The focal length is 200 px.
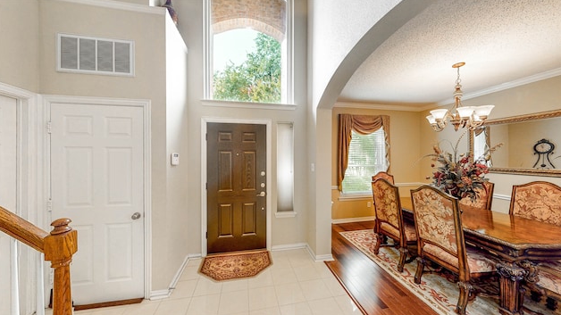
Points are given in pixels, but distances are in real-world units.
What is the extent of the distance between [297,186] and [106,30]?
2912 millimetres

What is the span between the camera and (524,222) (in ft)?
6.91

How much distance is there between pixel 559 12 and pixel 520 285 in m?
2.40

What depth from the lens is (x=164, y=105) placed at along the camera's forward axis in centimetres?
208

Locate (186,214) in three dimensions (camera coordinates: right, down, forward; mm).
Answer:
(-1342, 814, 2836)

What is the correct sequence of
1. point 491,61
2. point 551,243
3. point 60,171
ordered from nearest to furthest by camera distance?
point 551,243, point 60,171, point 491,61

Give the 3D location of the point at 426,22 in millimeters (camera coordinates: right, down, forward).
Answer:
(1389, -1283, 1881)

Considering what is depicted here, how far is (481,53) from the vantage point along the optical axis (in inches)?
93.3

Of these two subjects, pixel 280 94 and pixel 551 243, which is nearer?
pixel 551 243

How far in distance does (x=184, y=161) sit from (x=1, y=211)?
193 cm

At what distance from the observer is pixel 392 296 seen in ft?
6.90

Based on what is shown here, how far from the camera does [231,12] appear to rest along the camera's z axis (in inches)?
125

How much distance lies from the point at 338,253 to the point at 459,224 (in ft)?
5.56

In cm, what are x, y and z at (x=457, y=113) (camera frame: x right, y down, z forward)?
(243, -60, 271)

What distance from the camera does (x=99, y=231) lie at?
6.48 ft

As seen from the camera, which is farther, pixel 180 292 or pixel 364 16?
pixel 180 292

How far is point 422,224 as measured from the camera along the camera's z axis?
7.15 feet

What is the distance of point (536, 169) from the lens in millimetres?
3044

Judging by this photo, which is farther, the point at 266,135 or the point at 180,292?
the point at 266,135

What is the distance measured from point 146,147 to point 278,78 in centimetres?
224

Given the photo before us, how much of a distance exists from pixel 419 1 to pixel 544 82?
11.6ft

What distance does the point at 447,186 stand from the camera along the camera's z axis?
2.36m

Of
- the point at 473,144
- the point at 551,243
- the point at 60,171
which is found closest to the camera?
the point at 551,243
